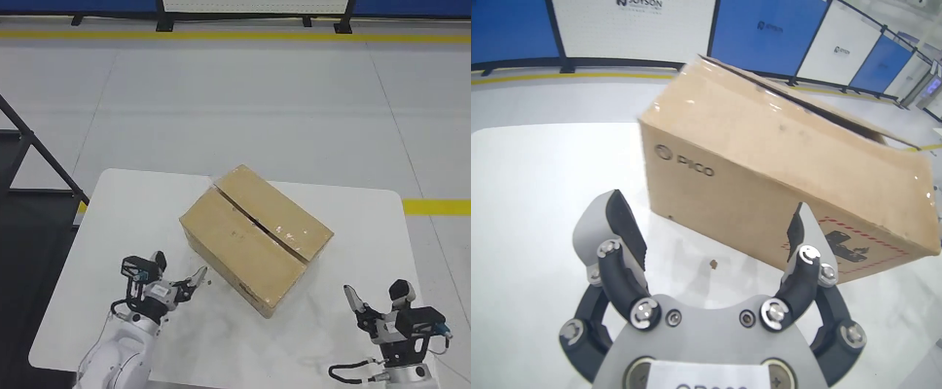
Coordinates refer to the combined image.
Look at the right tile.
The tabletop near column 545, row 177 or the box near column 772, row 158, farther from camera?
the tabletop
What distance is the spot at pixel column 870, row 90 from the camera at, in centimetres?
about 331.6 centimetres
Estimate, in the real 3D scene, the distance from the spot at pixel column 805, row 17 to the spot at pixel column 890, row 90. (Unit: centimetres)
about 326.7 centimetres
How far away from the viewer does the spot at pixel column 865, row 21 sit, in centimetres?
about 213.8 centimetres
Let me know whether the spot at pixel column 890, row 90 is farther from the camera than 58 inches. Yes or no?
yes
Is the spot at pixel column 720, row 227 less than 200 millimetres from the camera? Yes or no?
no
